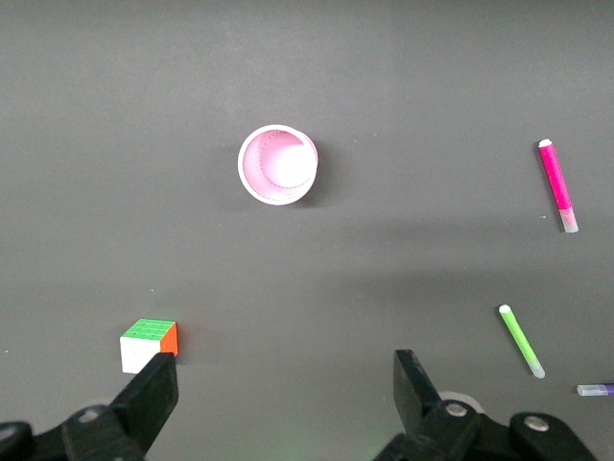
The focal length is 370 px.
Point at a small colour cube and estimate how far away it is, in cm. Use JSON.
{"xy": [149, 344], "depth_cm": 54.5}
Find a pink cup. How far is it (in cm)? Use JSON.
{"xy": [279, 166], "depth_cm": 51.6}
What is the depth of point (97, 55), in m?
0.502
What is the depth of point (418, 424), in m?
0.106
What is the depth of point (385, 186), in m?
0.516
